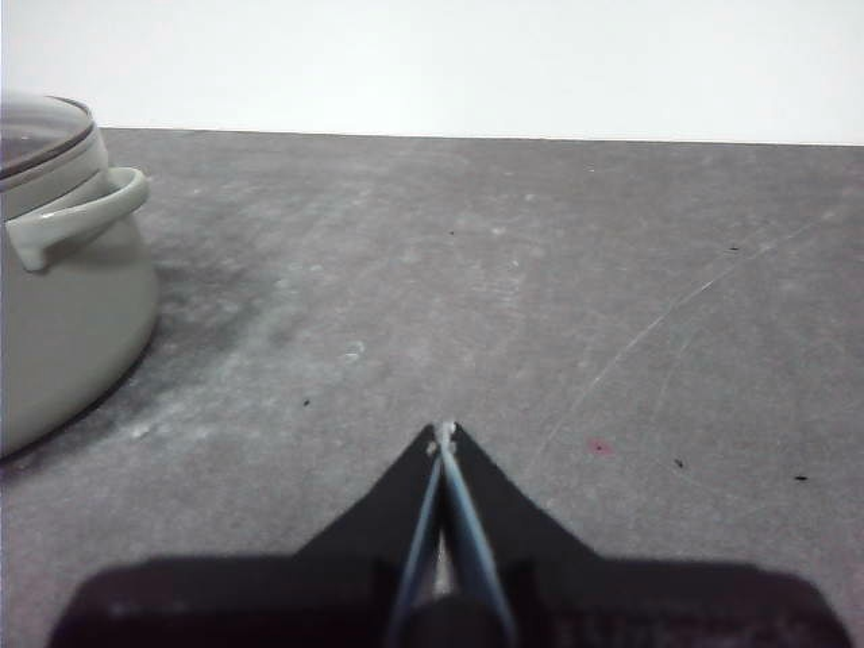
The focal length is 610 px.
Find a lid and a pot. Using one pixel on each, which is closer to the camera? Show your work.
Lid: at (41, 127), depth ~ 36.7 cm
Pot: at (78, 280), depth ~ 29.9 cm
Depths: 29.9 < 36.7
Closer to the camera: pot
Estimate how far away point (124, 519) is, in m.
0.277
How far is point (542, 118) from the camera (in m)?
0.738
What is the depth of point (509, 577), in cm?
7.0
